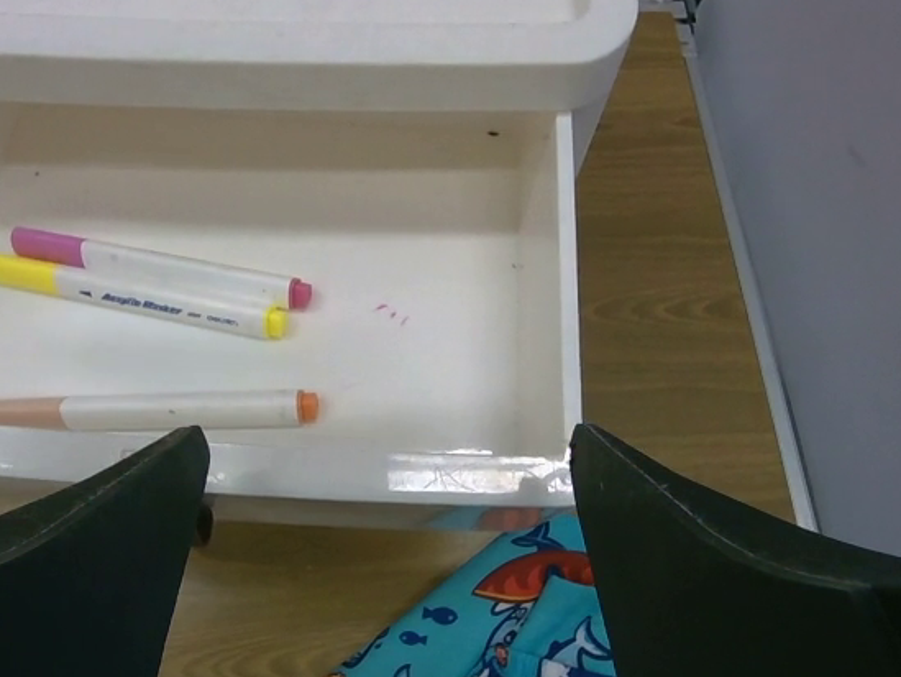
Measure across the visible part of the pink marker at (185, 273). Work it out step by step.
Actual size ≈ 12.3 cm
Edges: (12, 241), (310, 297)
Size in pixels = sqrt((310 - 12)^2 + (297 - 241)^2) = 303 px
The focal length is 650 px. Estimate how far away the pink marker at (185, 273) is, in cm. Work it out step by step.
Depth = focal length * actual size / size in pixels = 650 * 12.3 / 303 = 26.4 cm
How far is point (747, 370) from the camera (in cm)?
43.3
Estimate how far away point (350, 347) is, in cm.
25.2
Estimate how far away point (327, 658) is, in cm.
35.4
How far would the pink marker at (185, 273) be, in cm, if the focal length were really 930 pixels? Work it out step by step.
Depth = focal length * actual size / size in pixels = 930 * 12.3 / 303 = 37.8 cm
